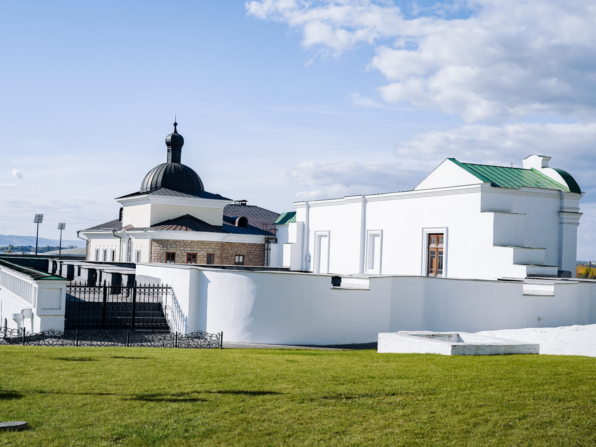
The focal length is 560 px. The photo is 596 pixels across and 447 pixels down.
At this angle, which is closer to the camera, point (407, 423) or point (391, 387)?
point (407, 423)

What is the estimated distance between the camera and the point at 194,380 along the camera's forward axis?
8.36 metres

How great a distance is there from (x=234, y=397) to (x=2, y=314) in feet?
55.8

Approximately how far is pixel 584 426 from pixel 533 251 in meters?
15.1

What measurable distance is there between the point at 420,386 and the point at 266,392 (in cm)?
219

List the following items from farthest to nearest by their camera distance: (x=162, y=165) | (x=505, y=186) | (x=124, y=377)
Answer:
(x=162, y=165), (x=505, y=186), (x=124, y=377)

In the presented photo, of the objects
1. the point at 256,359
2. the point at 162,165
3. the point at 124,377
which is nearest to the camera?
the point at 124,377

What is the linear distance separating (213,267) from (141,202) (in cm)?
1795

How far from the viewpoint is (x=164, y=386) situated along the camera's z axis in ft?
25.9

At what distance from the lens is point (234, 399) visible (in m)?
7.24

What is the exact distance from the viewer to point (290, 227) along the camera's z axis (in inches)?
1247

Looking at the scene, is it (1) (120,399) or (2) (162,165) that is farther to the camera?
(2) (162,165)

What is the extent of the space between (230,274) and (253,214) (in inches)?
1274

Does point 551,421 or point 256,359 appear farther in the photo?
point 256,359

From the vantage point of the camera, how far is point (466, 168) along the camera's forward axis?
77.3 feet

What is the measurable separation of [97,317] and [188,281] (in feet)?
10.9

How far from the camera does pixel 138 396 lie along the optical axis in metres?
7.30

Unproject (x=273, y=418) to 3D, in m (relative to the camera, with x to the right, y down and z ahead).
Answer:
(-0.28, 2.25, 6.43)

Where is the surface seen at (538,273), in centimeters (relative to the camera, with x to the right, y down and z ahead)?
(844, 175, 1983)

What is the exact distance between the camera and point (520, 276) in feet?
64.4

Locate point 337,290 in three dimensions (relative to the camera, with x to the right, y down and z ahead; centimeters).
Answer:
(123, 207, 1733)

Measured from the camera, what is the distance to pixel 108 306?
18472 mm

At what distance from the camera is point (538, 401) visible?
712 centimetres
